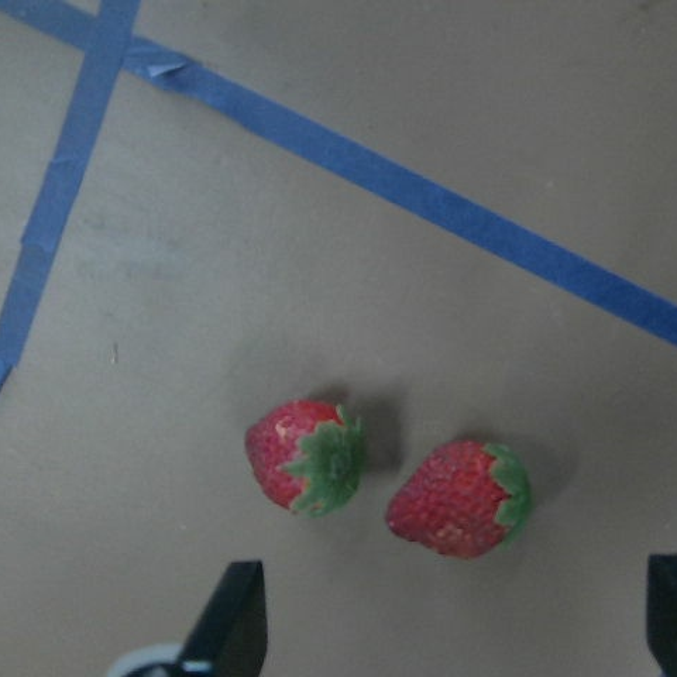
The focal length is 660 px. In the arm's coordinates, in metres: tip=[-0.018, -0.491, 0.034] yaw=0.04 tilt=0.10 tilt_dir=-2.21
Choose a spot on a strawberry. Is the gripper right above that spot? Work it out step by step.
Strawberry: pixel (305, 450)
Where the gripper would land: (452, 551)
Offset right in the image ≈ -0.037 m
Offset up in the image ≈ 0.028 m
Image right, in the arm's axes = (cos(yaw), sin(yaw)) = (cos(0.04), sin(0.04)) = (0.999, 0.040)
Image up, in the arm's axes = (-sin(yaw), cos(yaw)) = (-0.040, 0.999)
Move = offset right * image right + offset up * image up = -0.037 * (0.999, 0.040) + 0.028 * (-0.040, 0.999) = (-0.038, 0.026) m
New position = tip + move = (-0.018, -0.491) + (-0.038, 0.026) = (-0.056, -0.465) m
Distance to move = sqrt((-0.038)^2 + 0.026^2) = 0.046 m
Lined up (within 0.02 m)? 0.046 >= 0.02, so no
